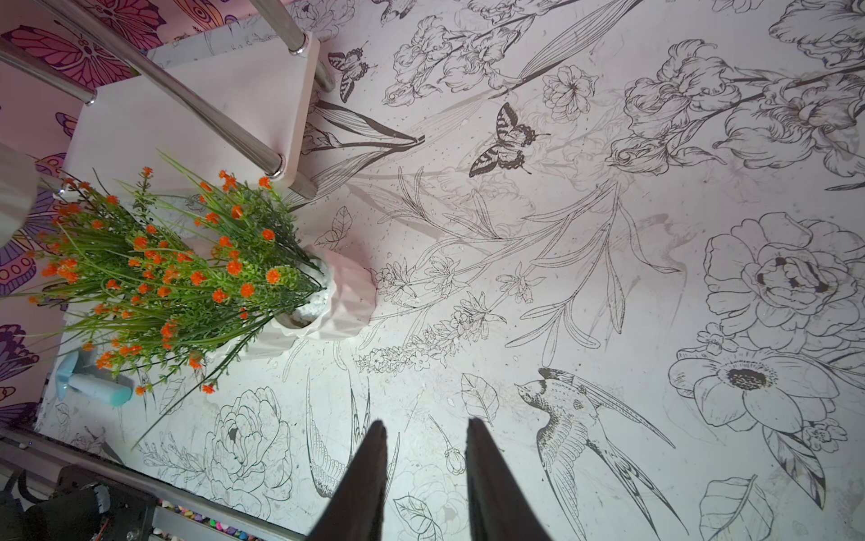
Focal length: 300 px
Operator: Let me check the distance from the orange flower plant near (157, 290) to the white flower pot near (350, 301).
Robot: 16.1 centimeters.
